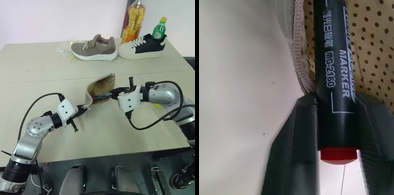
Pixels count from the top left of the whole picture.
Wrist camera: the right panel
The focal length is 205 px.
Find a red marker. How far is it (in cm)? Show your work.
Position in the image: (333, 62)
Endpoints: (315, 65), (351, 63)
Apparent span = √((351 − 315)² + (65 − 63)²) = 36 px
Physical span ≈ 1.7 cm
Depth = focal length × physical span / apparent span = 205 × 1.7 / 36 = 9.7 cm
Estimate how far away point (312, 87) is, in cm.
9.8
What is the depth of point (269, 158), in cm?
6.2
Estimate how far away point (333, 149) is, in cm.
8.2
